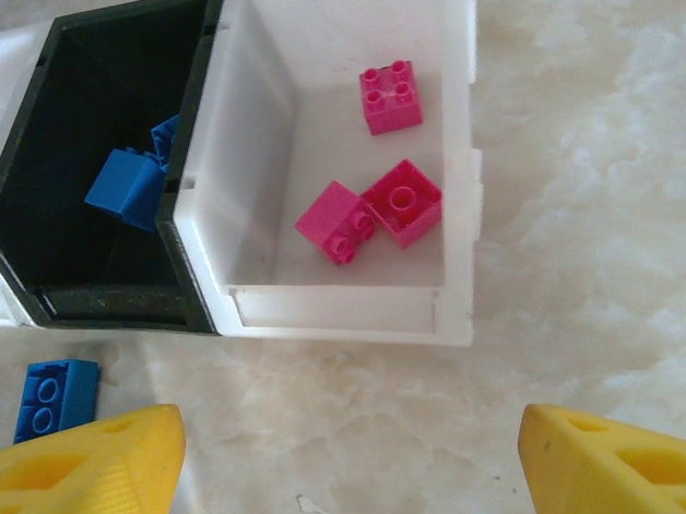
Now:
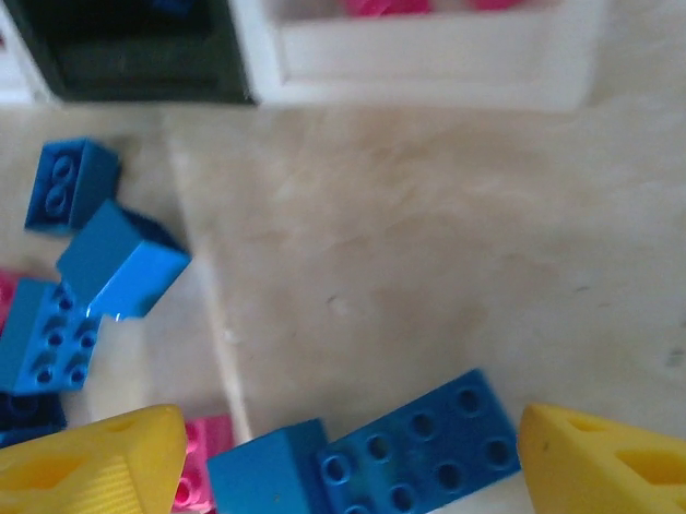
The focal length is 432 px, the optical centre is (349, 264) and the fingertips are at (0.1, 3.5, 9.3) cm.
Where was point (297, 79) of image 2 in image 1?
[253, 324]
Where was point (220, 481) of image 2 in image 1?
out of view
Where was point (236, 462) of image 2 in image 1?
out of view
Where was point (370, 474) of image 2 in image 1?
out of view
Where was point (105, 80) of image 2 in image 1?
[87, 314]
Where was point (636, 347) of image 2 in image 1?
out of view
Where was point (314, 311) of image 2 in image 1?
[284, 509]
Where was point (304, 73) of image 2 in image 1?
[258, 320]
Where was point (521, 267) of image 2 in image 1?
[448, 461]
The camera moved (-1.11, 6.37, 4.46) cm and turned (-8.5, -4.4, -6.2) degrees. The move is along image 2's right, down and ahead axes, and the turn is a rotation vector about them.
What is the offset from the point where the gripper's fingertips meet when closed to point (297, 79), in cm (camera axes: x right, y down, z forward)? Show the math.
Match in image 1: (253, 324)
Lens distortion: small
Corrected for the turn = (253, 324) rotated by (8.5, 4.4, 6.2) degrees = (286, 251)
Disparity in y = 251 − 79 = 172 px
Pixels from centre = 251 − 264 = -13 px
Depth = (focal length × move down − pixels from centre × move ahead) / disparity = (432 × 6.37 − (-13) × 4.46) / 172 = (2751.84 − (-57.98)) / 172 = 2809.82 / 172 = 16.3 cm
Right of the camera = (x − centre x) × depth / focal length = (297 − 349) × 16.3 / 432 = -2.0 cm
Down from the camera = (y − centre y) × depth / focal length = (79 − 264) × 16.3 / 432 = -7.0 cm
From the fingertips = (right, down, depth) − fingertips = (-2.0, -7.0, 16.3) − (0.1, 3.5, 9.3) = (-2.1, -10.5, 7.0) cm
Is that point where the fingertips would close? no
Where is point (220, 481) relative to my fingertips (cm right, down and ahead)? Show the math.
Match in image 1: out of view, so can't triangulate
Depth ≈ 14.0 cm
Right of the camera = (x − centre x) × depth / focal length = (220 − 349) × 14.0 / 432 = -4.2 cm
Down from the camera = (y − centre y) × depth / focal length = (481 − 264) × 14.0 / 432 = 7.0 cm
From the fingertips = (right, down, depth) − fingertips = (-4.2, 7.0, 14.0) − (0.1, 3.5, 9.3) = (-4.3, 3.5, 4.7) cm
Is that point where the fingertips would close? no
